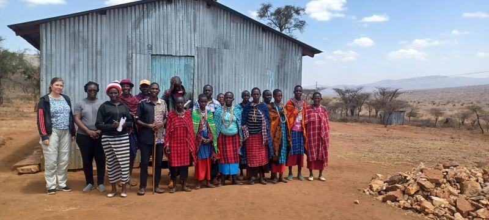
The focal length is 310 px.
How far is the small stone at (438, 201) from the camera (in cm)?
455.1
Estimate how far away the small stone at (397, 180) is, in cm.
538.3
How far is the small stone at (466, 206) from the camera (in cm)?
440.2
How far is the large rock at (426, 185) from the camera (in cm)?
484.0
